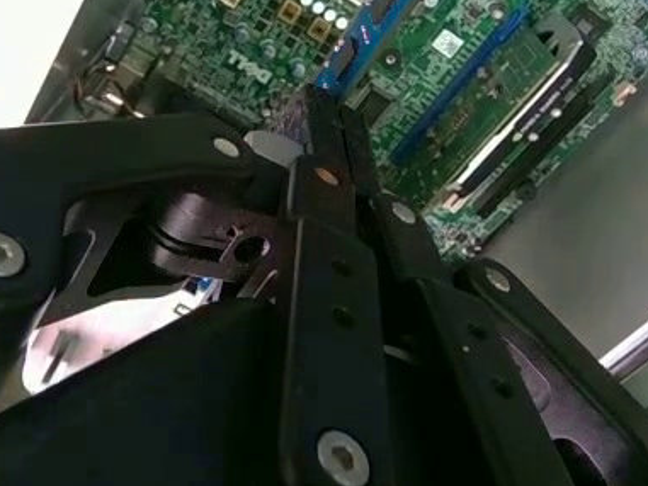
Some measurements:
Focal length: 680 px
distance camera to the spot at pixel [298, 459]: 64 mm
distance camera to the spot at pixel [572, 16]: 344 mm
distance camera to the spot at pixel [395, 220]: 128 mm
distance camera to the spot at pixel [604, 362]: 276 mm
